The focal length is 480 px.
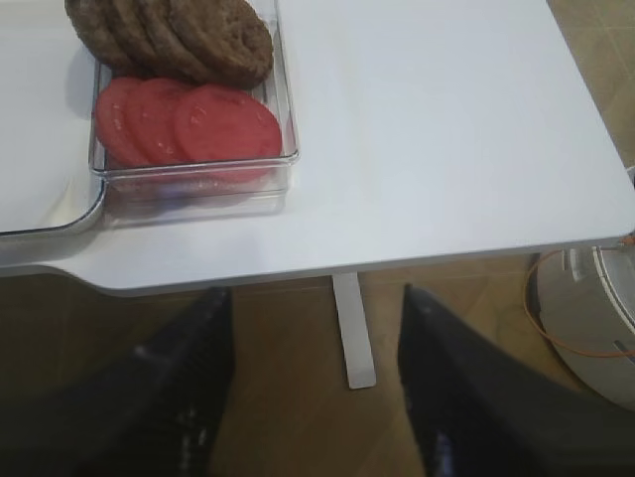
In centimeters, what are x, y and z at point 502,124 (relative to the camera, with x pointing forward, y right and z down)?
(40.7, 15.2, -8.2)

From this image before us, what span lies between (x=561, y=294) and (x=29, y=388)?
1169 millimetres

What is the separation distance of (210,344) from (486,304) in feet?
3.95

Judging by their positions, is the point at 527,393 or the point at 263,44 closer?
the point at 527,393

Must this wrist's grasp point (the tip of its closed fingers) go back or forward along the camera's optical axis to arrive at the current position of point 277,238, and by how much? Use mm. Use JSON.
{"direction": "forward", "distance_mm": 227}

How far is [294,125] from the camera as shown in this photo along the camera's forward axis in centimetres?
33.6

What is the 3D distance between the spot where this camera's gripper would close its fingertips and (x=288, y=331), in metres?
1.05

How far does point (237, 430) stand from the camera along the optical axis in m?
1.04

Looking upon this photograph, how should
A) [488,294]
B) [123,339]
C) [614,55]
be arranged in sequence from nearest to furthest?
[123,339], [488,294], [614,55]

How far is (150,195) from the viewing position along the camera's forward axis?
34.1 centimetres

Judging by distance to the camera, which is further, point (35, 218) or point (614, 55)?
point (614, 55)

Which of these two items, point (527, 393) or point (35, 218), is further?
point (35, 218)

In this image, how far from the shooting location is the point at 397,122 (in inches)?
15.74

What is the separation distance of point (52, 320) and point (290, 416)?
1.893ft

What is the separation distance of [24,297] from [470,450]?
127.0 cm

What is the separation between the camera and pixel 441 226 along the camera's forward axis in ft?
1.18

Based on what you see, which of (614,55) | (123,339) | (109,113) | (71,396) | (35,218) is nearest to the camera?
(71,396)

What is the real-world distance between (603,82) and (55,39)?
1.56m

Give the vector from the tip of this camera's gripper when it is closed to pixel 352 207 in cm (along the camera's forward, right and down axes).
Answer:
(24.3, 2.5, -4.5)

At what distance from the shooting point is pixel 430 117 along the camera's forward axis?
15.93 inches

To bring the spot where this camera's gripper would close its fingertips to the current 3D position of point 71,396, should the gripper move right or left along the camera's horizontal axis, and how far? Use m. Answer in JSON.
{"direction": "left", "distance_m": 0.035}

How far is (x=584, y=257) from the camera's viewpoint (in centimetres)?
99.3

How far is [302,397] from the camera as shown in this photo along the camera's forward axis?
1.08 m

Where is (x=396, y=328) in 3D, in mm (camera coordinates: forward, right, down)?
(1163, 183, 252)

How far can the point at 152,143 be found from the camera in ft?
1.05

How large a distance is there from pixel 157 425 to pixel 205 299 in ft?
0.14

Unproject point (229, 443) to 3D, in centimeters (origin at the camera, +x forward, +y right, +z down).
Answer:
(103.3, -19.2, 46.6)
